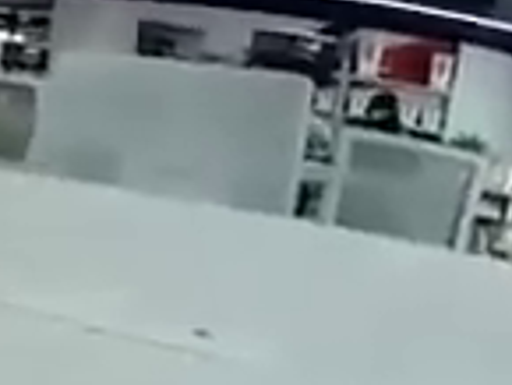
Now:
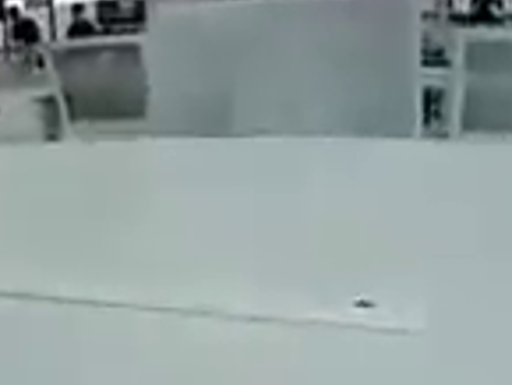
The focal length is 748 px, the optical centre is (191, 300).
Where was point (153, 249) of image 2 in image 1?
[22, 261]
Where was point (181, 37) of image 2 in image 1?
[81, 85]
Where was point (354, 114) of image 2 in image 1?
[234, 188]
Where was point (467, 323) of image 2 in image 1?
[323, 367]
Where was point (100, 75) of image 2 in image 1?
out of view
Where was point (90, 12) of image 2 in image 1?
out of view
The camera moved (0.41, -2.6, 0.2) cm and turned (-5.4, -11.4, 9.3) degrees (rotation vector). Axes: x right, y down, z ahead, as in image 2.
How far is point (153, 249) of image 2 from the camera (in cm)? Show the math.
Match in image 1: (22, 261)
Lens distortion: small
Corrected for the turn = (22, 261) rotated by (5.4, 11.4, -9.3) degrees = (163, 207)
Parallax in y = 207 - 249 = -42 px
Pixels from centre = 207 - 300 = -93 px
Depth = (focal length * move down - pixels from centre * move ahead) / parallax = (748 * (-2.6) - (-93) * 0.2) / (-42) = (-1944.8 - (-18.6)) / (-42) = -1926.2 / (-42) = 45.9 cm
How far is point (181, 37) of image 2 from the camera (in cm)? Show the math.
Match in image 1: (81, 85)
Lens distortion: too large to triangulate
Depth by eye: about 123.2 cm
